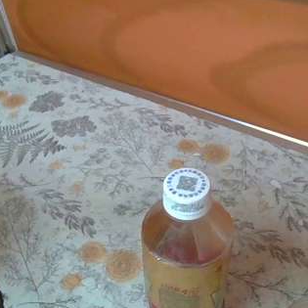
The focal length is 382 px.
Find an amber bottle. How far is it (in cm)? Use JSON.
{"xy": [186, 277], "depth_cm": 24.9}
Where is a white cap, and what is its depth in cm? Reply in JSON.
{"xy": [187, 193], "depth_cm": 22.7}
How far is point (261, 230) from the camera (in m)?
0.428
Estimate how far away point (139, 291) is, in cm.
38.3
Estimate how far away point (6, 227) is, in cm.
45.0
